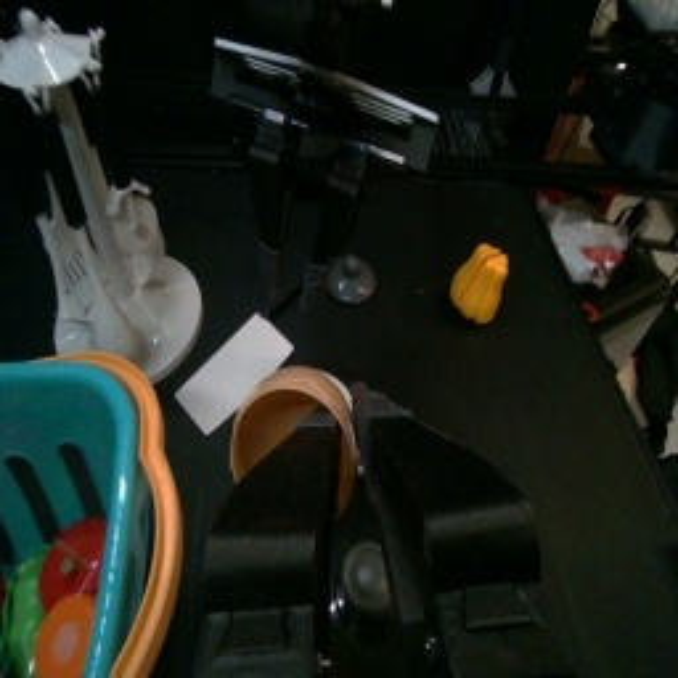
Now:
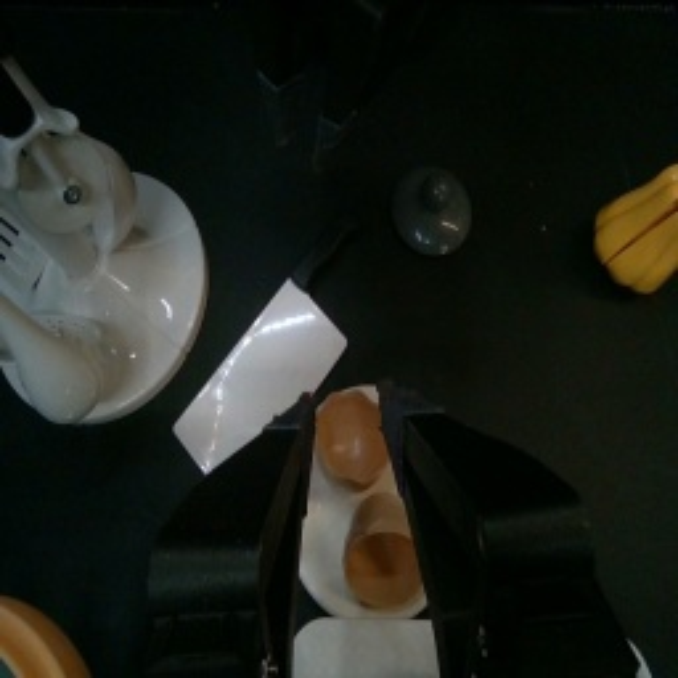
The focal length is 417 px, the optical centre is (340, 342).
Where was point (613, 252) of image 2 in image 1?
[458, 297]
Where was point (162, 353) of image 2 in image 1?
[171, 348]
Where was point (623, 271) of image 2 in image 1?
[466, 308]
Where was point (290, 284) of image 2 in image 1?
[256, 315]
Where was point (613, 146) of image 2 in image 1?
[463, 250]
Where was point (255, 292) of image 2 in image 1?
[234, 322]
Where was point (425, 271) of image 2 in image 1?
[345, 312]
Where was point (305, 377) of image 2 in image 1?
[266, 367]
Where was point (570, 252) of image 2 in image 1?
[438, 304]
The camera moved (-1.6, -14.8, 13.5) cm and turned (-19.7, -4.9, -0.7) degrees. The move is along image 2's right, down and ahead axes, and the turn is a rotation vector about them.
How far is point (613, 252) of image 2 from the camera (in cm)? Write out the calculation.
In image 1: (458, 297)
Lens distortion: small, but non-square pixels can throw off triangulation
Estimated depth ≈ 29.6 cm
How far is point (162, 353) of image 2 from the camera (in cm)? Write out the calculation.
In image 1: (171, 348)
Lens distortion: small
With the camera's turn undone = (171, 348) rotated by (19.7, 4.9, 0.7) degrees = (204, 200)
Shift in y = 200 − 353 = -153 px
Pixels from centre = 200 − 342 = -142 px
Depth = (focal length × move down − pixels from centre × move ahead) ÷ shift = (417 × (-14.8) − (-142) × 13.5) ÷ (-153) = (-6171.6 − (-1917)) ÷ (-153) = -4254.6 ÷ (-153) = 27.8 cm
